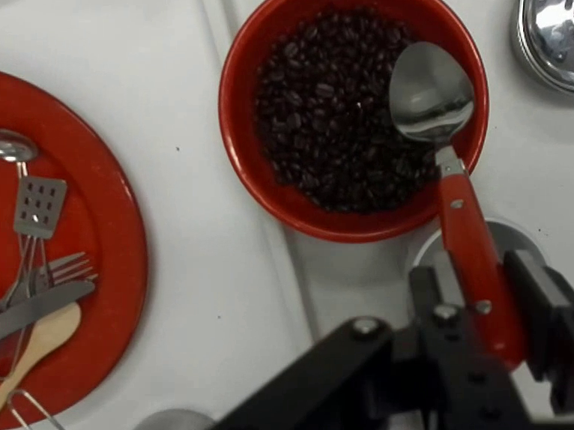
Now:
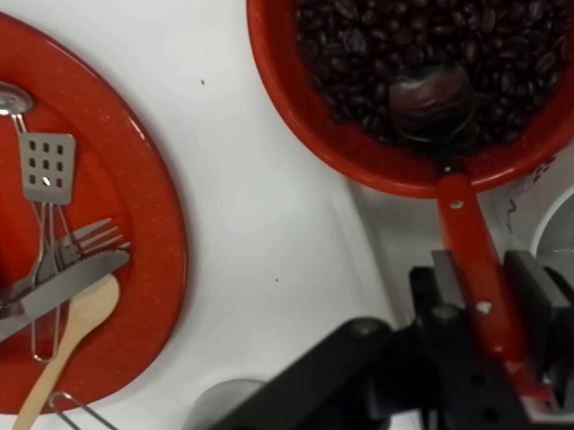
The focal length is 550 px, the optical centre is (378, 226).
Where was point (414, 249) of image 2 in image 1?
[335, 295]
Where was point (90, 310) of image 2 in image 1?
[51, 334]
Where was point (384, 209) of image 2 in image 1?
[312, 261]
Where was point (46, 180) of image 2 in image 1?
[35, 216]
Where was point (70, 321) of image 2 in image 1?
[31, 342]
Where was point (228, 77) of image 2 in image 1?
[199, 147]
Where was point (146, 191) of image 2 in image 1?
[119, 230]
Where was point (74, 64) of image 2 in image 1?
[80, 126]
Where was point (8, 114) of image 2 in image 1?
[15, 161]
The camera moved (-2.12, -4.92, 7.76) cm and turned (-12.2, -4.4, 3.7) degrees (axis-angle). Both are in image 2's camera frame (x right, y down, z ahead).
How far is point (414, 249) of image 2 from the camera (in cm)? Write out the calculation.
Match in image 1: (335, 295)
Lens distortion: small
With the camera's turn undone = (335, 295) rotated by (12.2, 4.4, -3.7) degrees = (378, 179)
Disparity in y = 179 - 249 = -70 px
Pixels from centre = 179 - 226 = -47 px
Depth = (focal length · move down - pixels from centre · move ahead) / disparity = (550 · (-4.92) - (-47) · 7.76) / (-70) = (-2706 - (-364.72)) / (-70) = -2341.28 / (-70) = 33.4 cm
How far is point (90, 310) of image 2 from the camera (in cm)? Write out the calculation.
Match in image 1: (51, 334)
Lens distortion: small
With the camera's turn undone = (51, 334) rotated by (12.2, 4.4, -3.7) degrees = (116, 232)
Disparity in y = 232 - 310 = -78 px
Pixels from centre = 232 - 226 = 6 px
Depth = (focal length · move down - pixels from centre · move ahead) / disparity = (550 · (-4.92) - 6 · 7.76) / (-78) = (-2706 - 46.56) / (-78) = -2752.56 / (-78) = 35.3 cm
